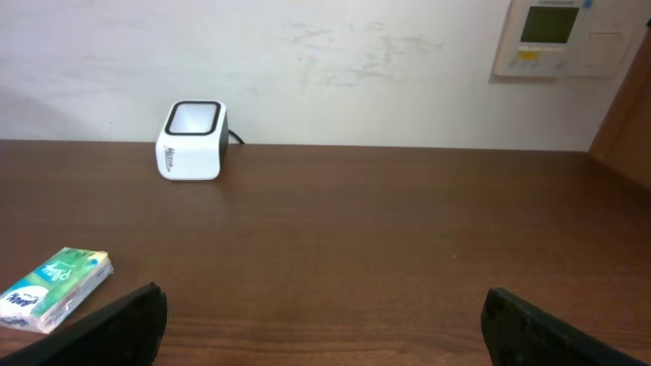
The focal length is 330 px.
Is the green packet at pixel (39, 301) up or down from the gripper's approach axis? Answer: down
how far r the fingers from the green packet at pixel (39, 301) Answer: about 286 mm
